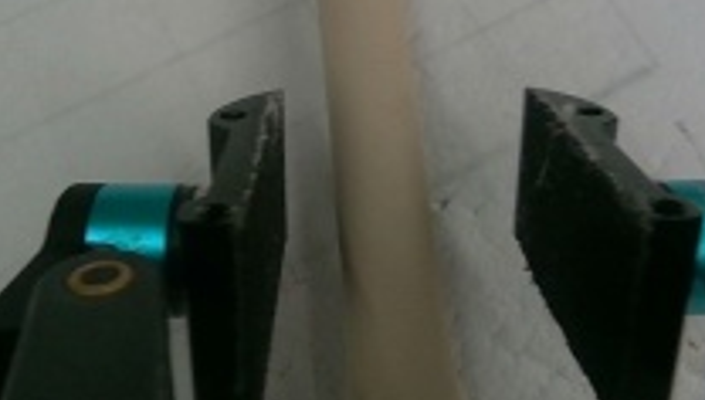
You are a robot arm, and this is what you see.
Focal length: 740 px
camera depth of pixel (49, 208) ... 115 mm
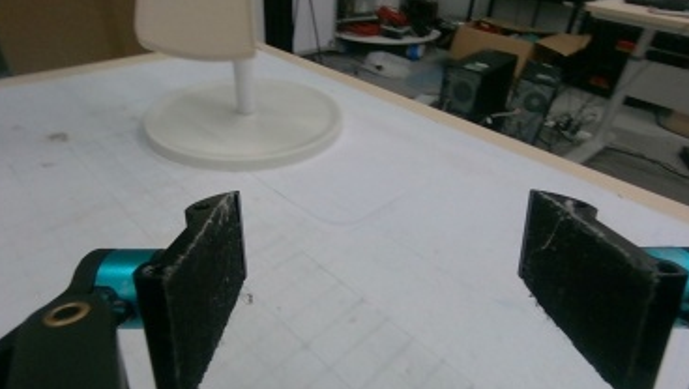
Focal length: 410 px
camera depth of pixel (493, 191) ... 362 mm
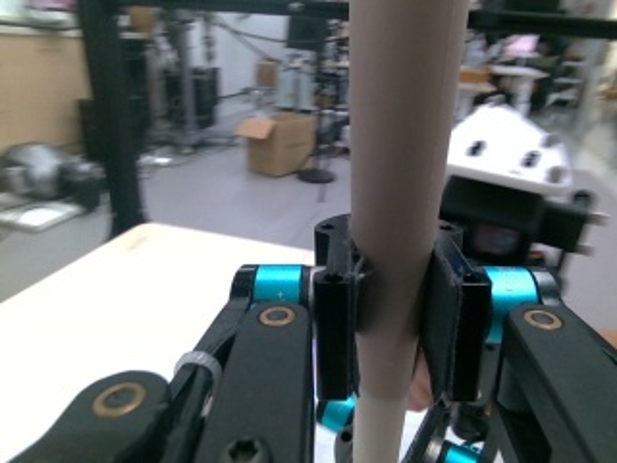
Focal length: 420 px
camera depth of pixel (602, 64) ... 4621 mm
